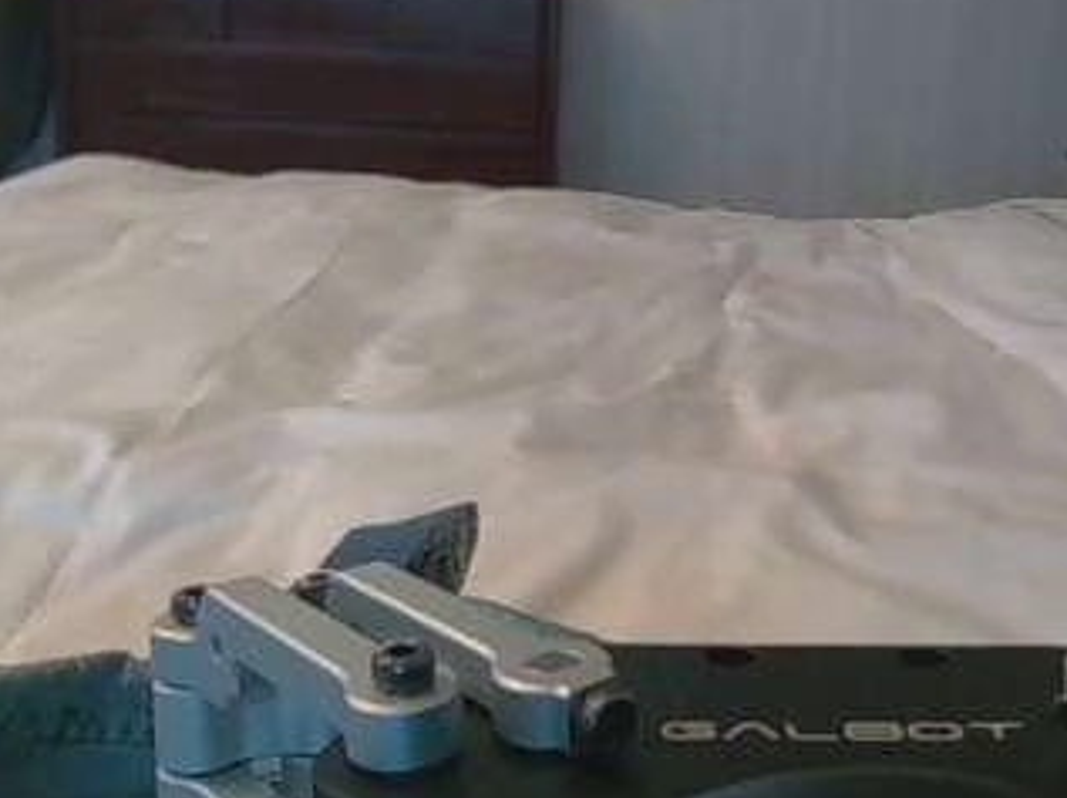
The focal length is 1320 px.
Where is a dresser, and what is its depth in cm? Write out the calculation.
Location: (213, 52)
Edge pixels: (56, 45), (557, 71)
Size in pixels = √((557 - 56)² + (71 - 45)²) = 502 px
Actual size ≈ 114.3 cm
Depth = focal length · actual size / size in pixels = 1320 · 114.3 / 502 = 300.5 cm
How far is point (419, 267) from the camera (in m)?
1.242
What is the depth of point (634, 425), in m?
0.867
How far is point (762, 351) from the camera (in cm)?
108.9
